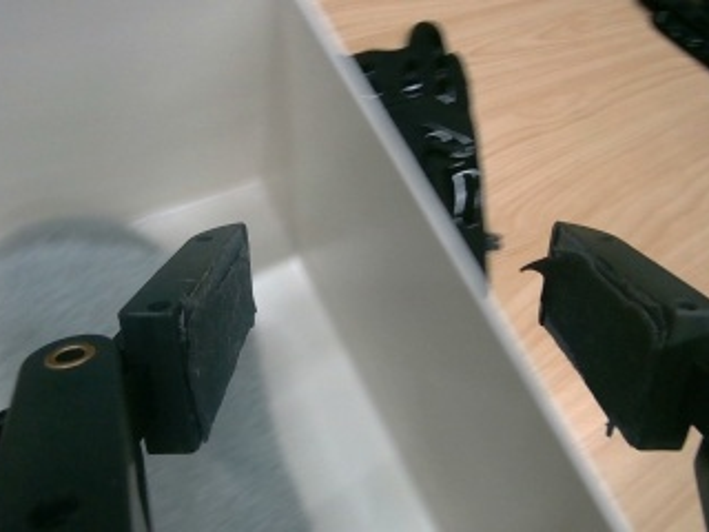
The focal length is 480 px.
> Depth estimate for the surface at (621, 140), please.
Looks like 38.0 centimeters.
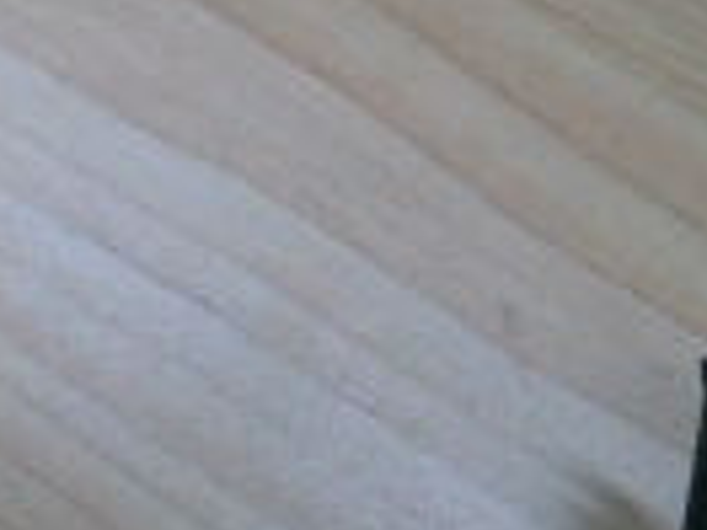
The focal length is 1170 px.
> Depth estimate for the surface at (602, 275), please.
Looks like 12.4 centimeters.
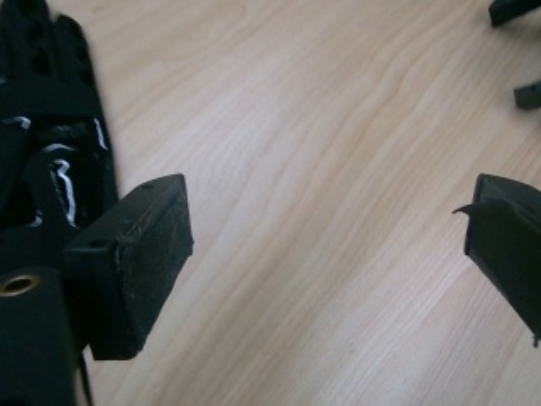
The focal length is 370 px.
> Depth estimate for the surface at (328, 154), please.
Looks like 22.7 centimeters.
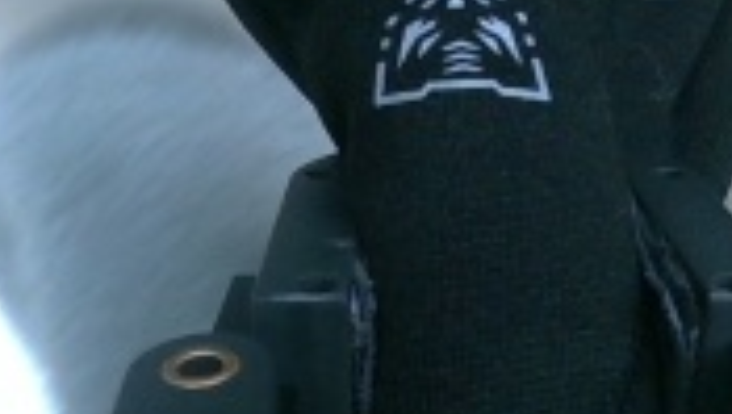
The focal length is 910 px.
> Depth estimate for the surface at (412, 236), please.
Looks like 8.6 centimeters.
